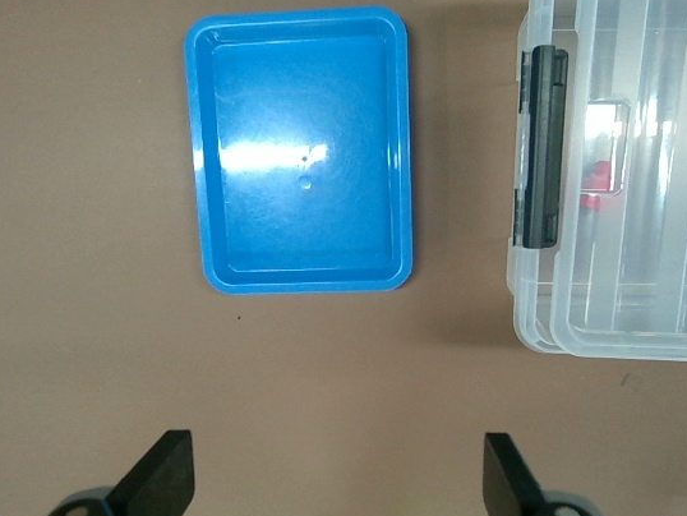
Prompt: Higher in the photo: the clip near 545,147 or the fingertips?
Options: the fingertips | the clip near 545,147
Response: the clip near 545,147

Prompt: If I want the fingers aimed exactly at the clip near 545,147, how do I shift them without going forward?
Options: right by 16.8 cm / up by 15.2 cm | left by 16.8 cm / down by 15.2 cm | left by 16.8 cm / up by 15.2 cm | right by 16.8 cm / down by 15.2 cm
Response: right by 16.8 cm / up by 15.2 cm

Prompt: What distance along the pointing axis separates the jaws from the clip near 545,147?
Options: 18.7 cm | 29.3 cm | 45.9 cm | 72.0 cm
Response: 29.3 cm

